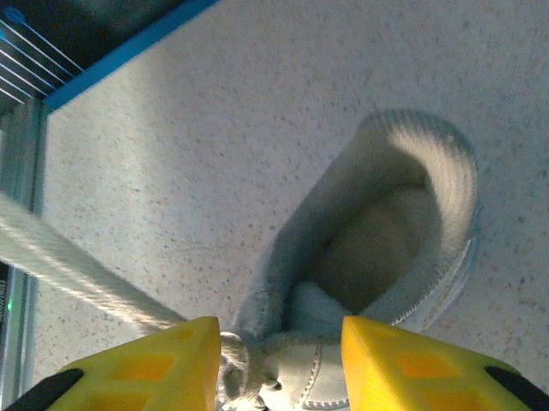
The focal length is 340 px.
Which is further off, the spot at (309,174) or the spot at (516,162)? spot at (309,174)
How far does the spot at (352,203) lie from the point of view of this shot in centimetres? 16.2
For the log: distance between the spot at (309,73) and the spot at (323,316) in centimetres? 23.1
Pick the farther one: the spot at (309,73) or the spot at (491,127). spot at (309,73)
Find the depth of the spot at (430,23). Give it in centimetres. 26.9
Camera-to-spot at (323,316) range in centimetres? 14.3
